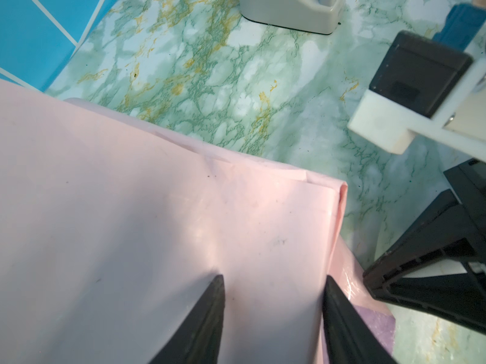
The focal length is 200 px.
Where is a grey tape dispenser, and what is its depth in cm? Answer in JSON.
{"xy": [290, 15], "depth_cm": 22.1}
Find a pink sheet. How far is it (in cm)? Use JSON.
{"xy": [126, 220], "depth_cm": 10.4}
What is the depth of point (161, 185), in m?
0.107
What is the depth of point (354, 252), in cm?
15.9
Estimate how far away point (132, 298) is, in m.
0.094
